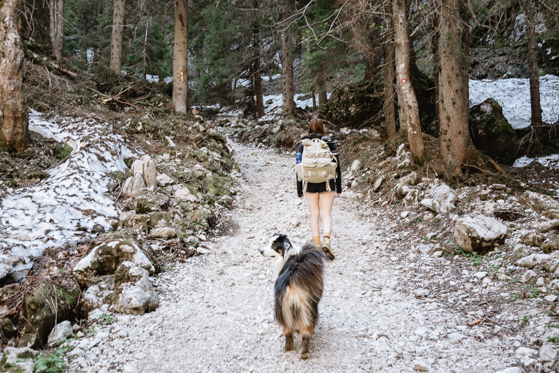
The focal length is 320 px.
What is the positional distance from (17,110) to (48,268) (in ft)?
12.7

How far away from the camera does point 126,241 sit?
4602mm

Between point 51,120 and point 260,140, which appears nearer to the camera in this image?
point 51,120

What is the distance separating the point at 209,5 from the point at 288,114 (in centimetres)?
604

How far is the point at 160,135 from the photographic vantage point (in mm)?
9602

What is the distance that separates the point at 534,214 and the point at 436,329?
2592 millimetres

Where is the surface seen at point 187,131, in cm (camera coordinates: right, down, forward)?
(-307, -183, 1059)

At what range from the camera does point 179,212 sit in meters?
6.41

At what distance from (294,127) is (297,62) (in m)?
5.96

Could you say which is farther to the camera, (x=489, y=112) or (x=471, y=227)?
(x=489, y=112)

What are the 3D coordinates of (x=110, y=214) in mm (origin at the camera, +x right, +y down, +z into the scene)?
(-3046, 505, 5730)

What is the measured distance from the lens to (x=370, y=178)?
8391 millimetres

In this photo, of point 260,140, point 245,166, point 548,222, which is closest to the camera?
point 548,222

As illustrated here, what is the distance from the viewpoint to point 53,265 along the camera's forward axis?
422 cm

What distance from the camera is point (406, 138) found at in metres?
8.44

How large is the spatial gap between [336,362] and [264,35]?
1571cm

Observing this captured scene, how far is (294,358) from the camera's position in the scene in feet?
9.86

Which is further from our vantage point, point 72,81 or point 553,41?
point 553,41

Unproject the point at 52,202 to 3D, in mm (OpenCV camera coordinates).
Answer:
(-3834, 274, 5363)

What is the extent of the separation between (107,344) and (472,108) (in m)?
11.0

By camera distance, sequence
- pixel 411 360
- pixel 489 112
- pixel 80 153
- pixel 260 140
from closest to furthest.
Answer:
pixel 411 360 < pixel 80 153 < pixel 489 112 < pixel 260 140

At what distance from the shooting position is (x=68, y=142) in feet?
23.7

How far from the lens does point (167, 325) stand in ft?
12.2
